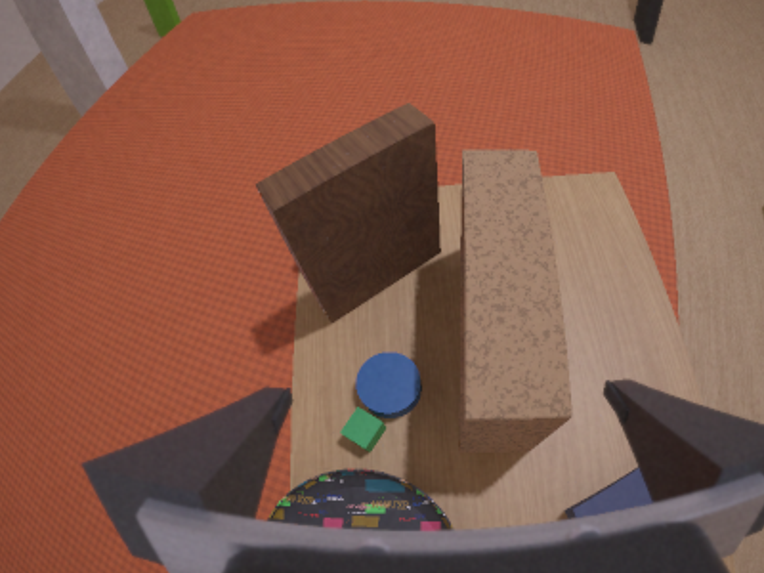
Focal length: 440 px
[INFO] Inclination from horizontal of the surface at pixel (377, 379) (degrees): 0
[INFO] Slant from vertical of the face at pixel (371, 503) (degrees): 90
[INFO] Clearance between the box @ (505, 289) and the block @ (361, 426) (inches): 2.3
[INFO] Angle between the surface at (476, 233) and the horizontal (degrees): 1
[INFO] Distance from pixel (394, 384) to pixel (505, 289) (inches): 5.3
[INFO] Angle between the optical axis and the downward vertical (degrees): 31
